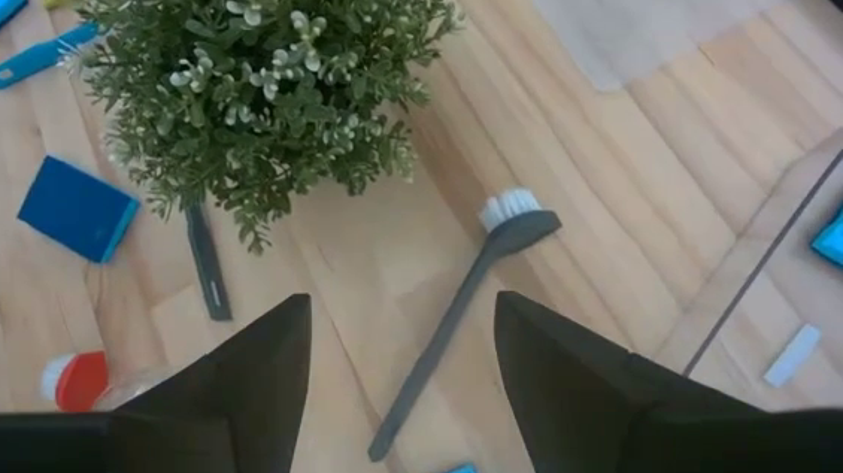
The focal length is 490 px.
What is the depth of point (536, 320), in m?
0.088
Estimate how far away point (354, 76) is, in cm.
20.9
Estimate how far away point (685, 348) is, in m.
0.290
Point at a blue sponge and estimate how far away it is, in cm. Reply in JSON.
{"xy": [75, 206], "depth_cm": 41.4}
